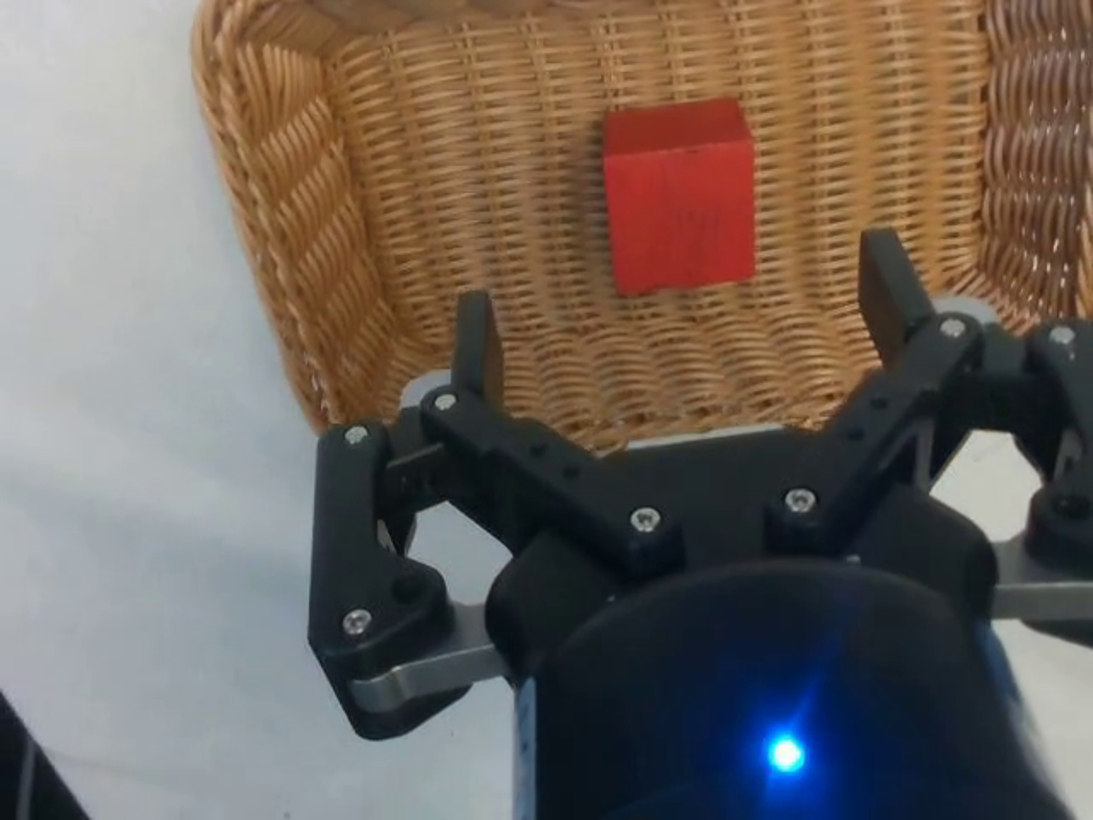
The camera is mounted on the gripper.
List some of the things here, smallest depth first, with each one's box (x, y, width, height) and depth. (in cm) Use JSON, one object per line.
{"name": "red cube", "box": [603, 99, 152, 195], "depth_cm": 35.0}
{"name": "brown wicker basket", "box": [193, 0, 900, 449], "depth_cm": 40.0}

